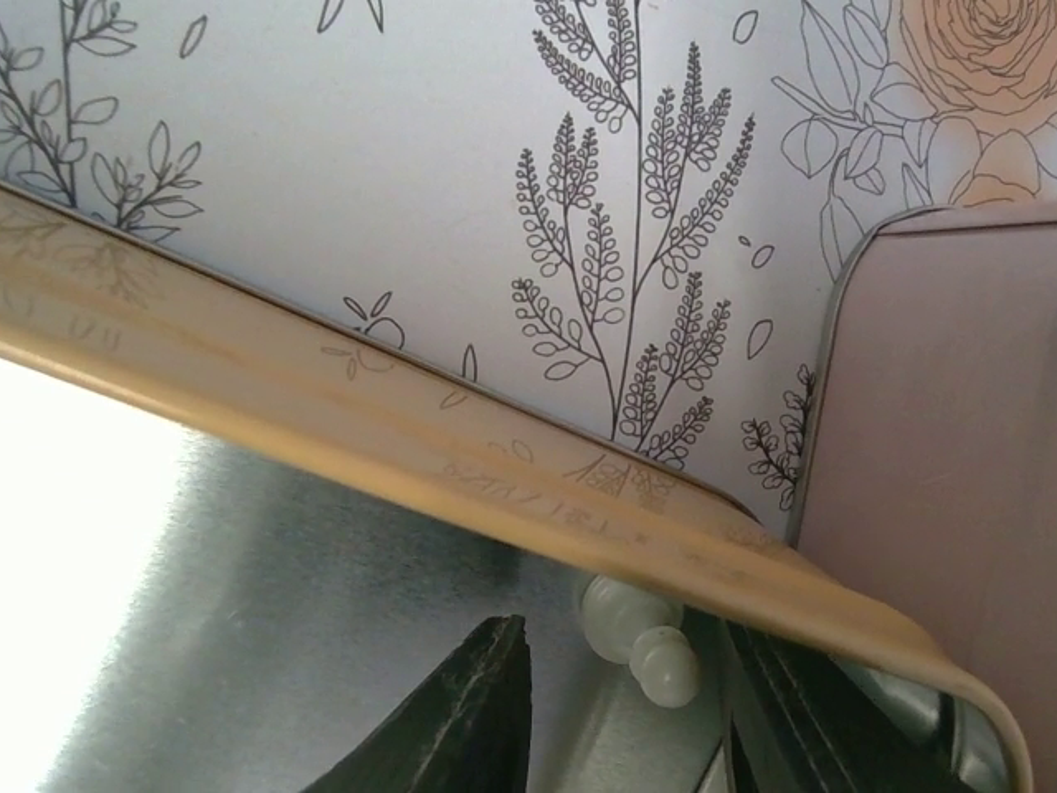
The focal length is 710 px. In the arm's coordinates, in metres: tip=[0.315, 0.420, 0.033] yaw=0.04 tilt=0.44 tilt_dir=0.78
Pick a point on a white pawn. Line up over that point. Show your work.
White pawn: pixel (630, 620)
Going straight down, the gripper lands at: (627, 635)
Gap right in the picture ≈ 0.000 m
Gap up in the picture ≈ 0.002 m
Picture right, in the arm's axes = (cos(yaw), sin(yaw)) = (cos(0.04), sin(0.04)) = (0.999, 0.040)
Picture up, in the arm's axes = (-sin(yaw), cos(yaw)) = (-0.040, 0.999)
Move = gap right × picture right + gap up × picture up = 0.000 × (0.999, 0.040) + 0.002 × (-0.040, 0.999) = (0.000, 0.002) m
Goal = tip + move = (0.315, 0.420) + (0.000, 0.002) = (0.315, 0.422) m
Length of the move = √(0.000² + 0.002²) = 0.002 m
Already lined up (within 0.02 m)? 0.002 < 0.02, so yes
